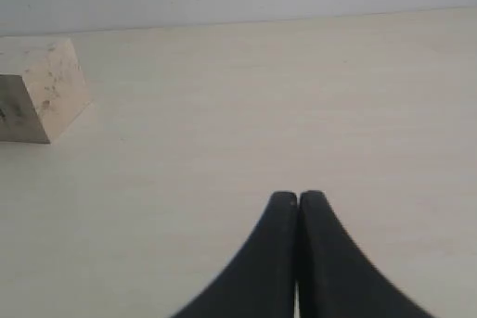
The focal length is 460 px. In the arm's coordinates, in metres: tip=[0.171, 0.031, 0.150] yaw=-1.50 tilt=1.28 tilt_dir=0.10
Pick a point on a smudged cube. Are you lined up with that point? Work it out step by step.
Smudged cube: at (40, 90)
Where the gripper would land if lowered straight down: below the image
Offset right in the image ≈ -0.249 m
Offset up in the image ≈ 0.274 m
Image right, in the arm's axes = (cos(yaw), sin(yaw)) = (cos(-1.50), sin(-1.50)) = (0.071, -0.997)
Image up, in the arm's axes = (-sin(yaw), cos(yaw)) = (0.997, 0.071)
Move = offset right × image right + offset up × image up = -0.249 × (0.071, -0.997) + 0.274 × (0.997, 0.071) = (0.255, 0.268) m
New position = tip + move = (0.171, 0.031) + (0.255, 0.268) = (0.426, 0.299) m
Length of the move = √(0.255² + 0.268²) = 0.370 m
Lined up (within 0.02 m)? 0.370 ≥ 0.02, so no
